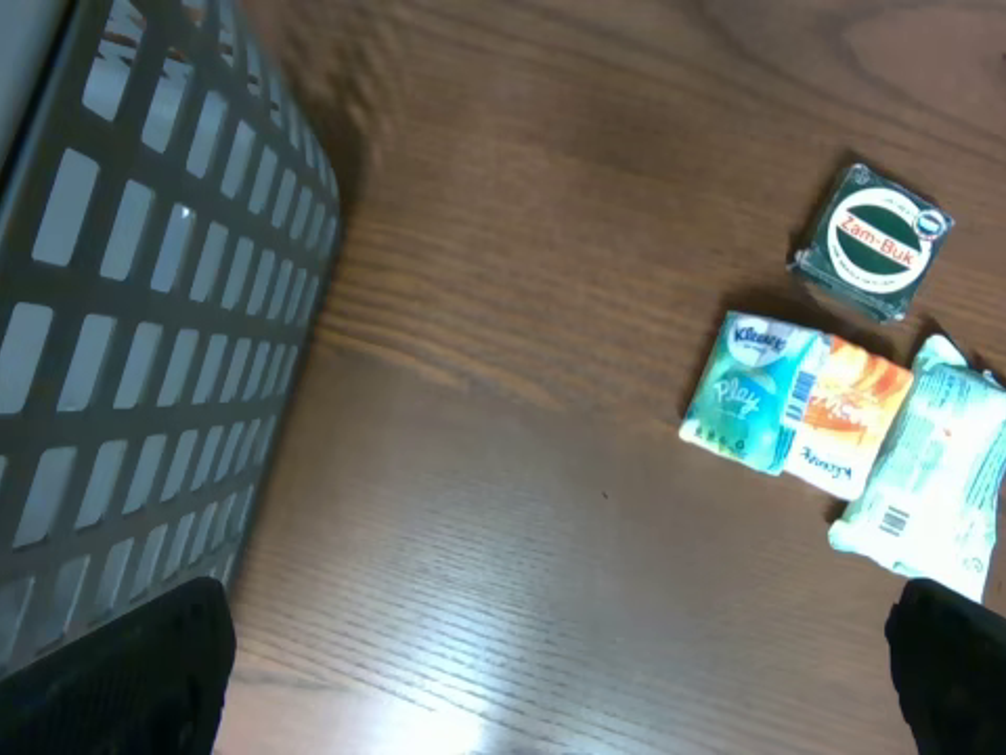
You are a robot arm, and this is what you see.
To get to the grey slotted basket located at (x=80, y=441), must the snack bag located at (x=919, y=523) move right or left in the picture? left
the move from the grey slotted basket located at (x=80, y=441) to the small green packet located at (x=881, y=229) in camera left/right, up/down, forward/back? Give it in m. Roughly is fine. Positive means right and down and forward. (0.31, -0.10, 0.17)
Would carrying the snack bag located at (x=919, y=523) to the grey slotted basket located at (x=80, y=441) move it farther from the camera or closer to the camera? closer
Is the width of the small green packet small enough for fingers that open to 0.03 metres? no
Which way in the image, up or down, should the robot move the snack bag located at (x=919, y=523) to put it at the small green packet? up
